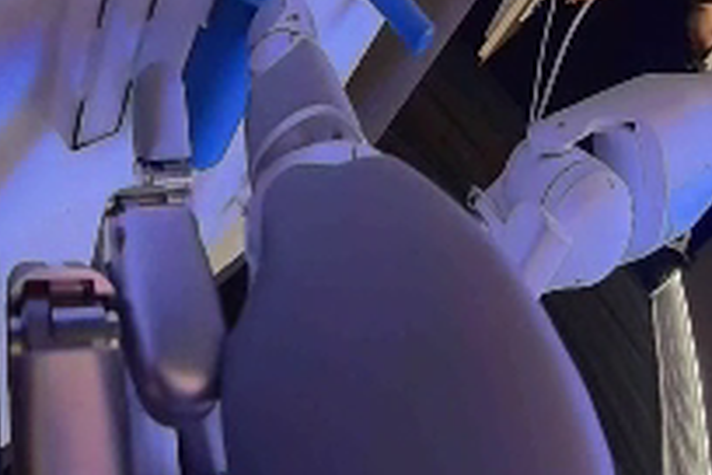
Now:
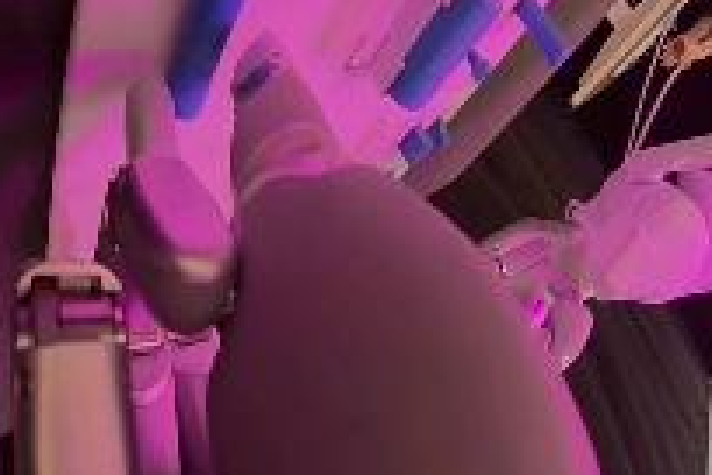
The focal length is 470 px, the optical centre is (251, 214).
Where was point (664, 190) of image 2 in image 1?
[577, 161]
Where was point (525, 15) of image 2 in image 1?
out of view
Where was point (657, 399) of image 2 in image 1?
[602, 330]
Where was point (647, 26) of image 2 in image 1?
out of view
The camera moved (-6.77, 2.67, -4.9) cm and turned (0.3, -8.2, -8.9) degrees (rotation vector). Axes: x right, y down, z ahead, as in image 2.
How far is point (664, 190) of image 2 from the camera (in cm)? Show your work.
In image 1: (577, 161)
Lens distortion: too large to triangulate
Depth ≈ 30.6 cm
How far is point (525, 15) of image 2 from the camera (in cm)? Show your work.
In image 1: out of view, so can't triangulate
Depth ≈ 25.9 cm
